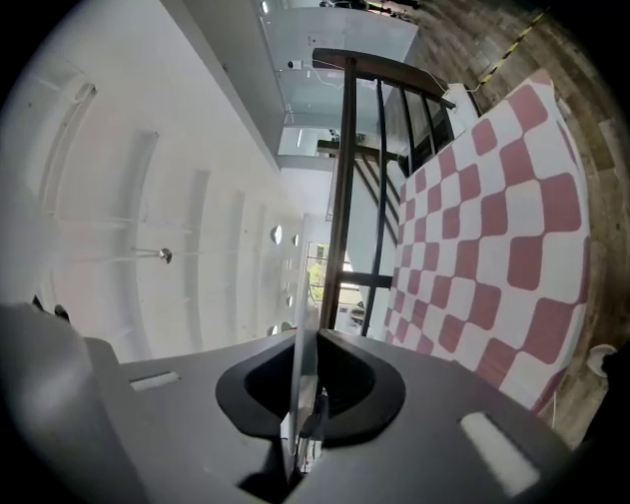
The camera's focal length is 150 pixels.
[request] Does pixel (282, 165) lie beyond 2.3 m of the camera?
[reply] yes
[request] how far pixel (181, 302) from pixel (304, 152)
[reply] 4.35 m
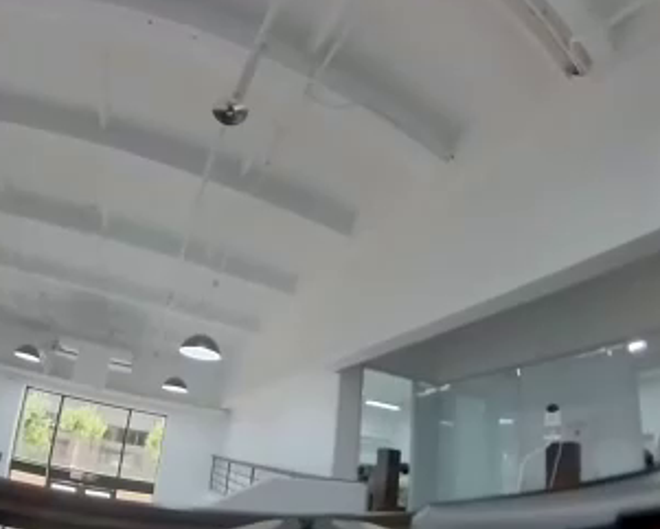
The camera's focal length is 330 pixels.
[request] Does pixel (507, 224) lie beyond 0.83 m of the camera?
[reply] yes
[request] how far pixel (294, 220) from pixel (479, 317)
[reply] 2.22 m
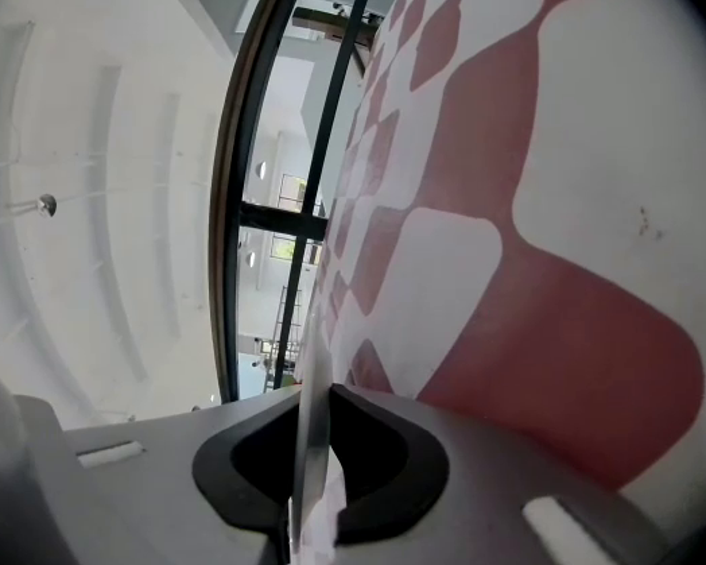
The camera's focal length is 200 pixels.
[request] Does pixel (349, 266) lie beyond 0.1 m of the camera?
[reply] yes
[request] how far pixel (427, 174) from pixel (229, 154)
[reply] 0.45 m
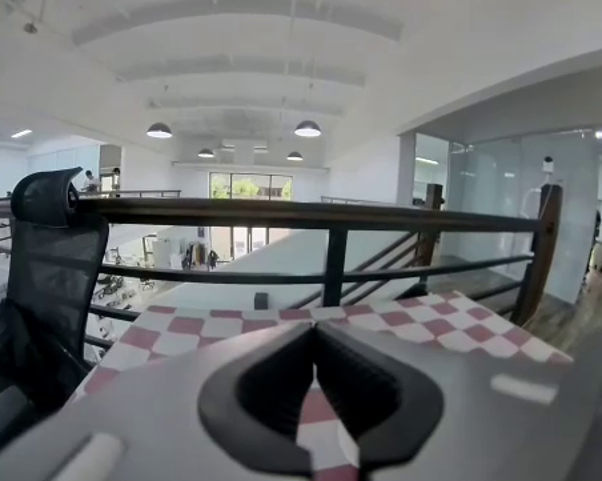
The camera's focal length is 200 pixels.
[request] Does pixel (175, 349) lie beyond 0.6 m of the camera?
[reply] no
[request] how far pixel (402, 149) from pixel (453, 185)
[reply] 1.46 m
